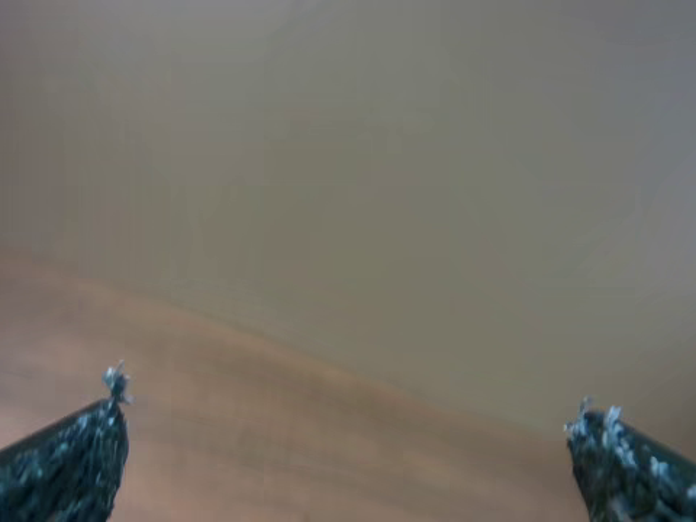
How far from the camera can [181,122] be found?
1.933 feet

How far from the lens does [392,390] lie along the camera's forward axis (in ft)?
2.243

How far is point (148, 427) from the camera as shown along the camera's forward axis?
446 millimetres

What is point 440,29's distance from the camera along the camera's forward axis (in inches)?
22.02

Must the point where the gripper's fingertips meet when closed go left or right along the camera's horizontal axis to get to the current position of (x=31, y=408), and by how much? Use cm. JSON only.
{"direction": "left", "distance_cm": 27.8}

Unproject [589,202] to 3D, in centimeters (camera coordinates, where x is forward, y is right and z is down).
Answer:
(62.7, 32.7, -7.9)

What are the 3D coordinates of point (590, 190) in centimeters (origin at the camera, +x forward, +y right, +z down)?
(62.2, 32.6, -9.4)

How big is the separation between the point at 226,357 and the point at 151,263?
0.557ft

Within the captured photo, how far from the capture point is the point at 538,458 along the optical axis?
26.40 inches

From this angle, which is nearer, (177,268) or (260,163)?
(260,163)

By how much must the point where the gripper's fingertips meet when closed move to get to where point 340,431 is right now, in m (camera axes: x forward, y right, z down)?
(0.458, -0.010, 0.166)

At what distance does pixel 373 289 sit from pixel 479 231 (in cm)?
16.6

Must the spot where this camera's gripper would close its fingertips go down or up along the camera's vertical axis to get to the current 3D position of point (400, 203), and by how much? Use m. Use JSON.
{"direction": "up", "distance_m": 0.110}

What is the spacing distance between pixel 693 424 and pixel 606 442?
86.6cm

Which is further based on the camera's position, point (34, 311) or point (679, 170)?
point (679, 170)

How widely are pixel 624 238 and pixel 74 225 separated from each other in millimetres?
745

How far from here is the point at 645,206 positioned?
24.78 inches

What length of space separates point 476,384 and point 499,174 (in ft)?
1.039

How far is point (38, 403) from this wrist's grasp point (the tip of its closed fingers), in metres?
0.436

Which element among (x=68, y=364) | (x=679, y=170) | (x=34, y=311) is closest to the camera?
(x=68, y=364)

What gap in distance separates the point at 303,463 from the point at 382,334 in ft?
0.797

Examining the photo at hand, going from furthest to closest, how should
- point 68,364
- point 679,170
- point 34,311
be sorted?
point 679,170 > point 34,311 > point 68,364

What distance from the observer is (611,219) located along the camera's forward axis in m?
0.635

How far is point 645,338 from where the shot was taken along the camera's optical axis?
27.22 inches

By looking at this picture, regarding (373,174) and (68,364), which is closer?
(68,364)

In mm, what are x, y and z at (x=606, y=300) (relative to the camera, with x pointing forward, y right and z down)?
(672, 376, 58)

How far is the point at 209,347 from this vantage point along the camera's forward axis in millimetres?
604
